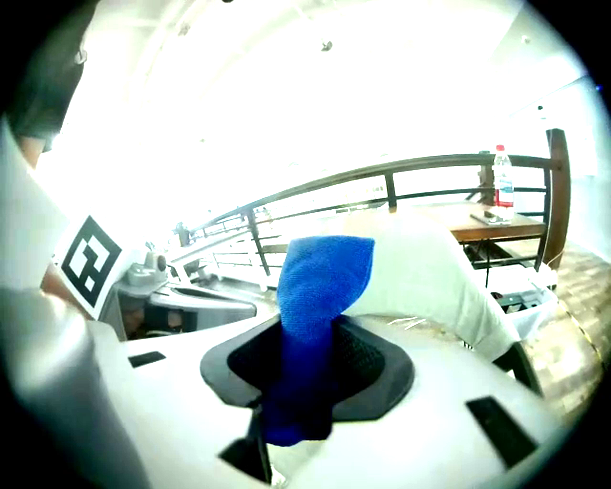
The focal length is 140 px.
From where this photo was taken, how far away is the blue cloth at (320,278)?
roughly 0.095 m
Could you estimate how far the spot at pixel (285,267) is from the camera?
roughly 0.106 m
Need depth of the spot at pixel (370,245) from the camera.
roughly 0.100 m
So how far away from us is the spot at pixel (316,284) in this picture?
roughly 0.094 m
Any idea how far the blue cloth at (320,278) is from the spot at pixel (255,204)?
roughly 1.470 m
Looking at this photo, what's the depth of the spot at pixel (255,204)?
roughly 1.402 m
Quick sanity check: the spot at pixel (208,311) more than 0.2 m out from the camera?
no
